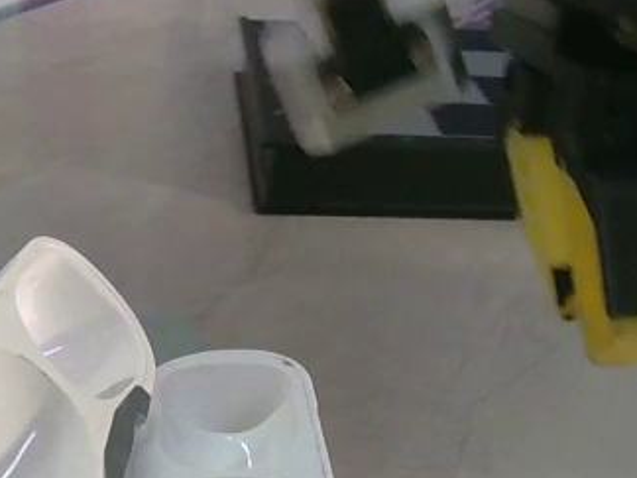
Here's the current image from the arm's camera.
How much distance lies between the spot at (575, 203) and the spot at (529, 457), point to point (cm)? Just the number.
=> 14.4
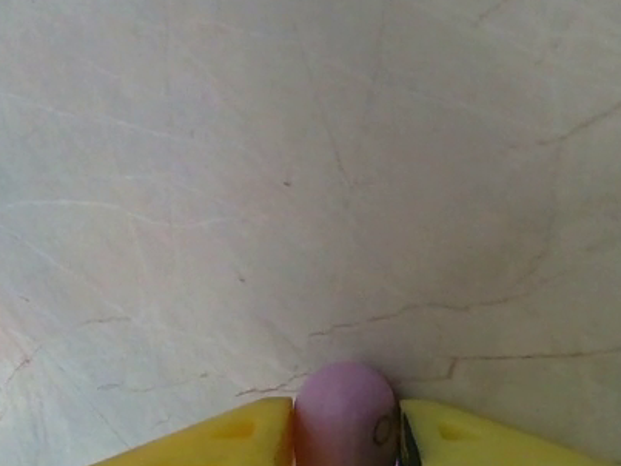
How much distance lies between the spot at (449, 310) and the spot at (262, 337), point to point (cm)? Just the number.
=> 3.9
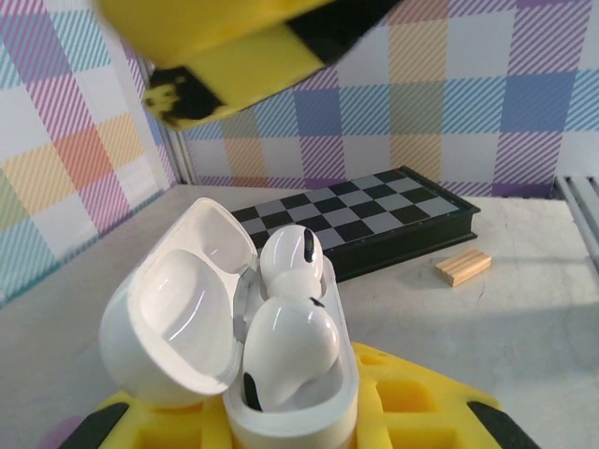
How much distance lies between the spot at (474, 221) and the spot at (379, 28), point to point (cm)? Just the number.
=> 33.5
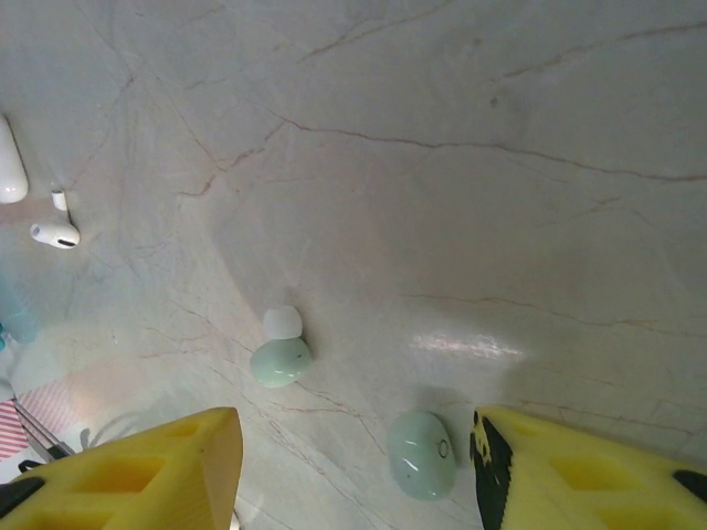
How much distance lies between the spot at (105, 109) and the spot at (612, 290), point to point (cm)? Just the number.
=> 19.3
